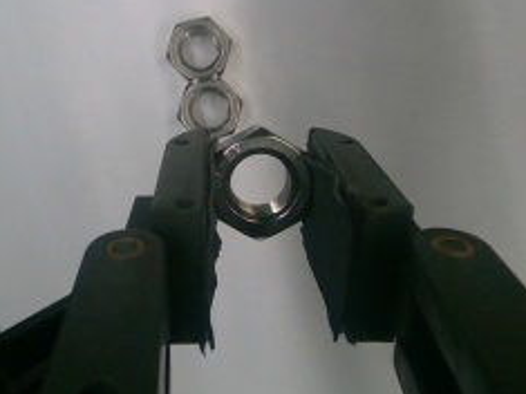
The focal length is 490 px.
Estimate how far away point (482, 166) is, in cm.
18.0
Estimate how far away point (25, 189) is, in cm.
17.7
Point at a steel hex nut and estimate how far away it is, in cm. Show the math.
Position in the image: (202, 27)
Edge pixels: (175, 25), (220, 70)
Size in pixels = sqrt((220 - 175)^2 + (70 - 25)^2) = 64 px
Physical size: about 2.2 cm
Distance = focal length * physical size / size in pixels = 490 * 2.2 / 64 = 16.8 cm
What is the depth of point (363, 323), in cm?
7.7
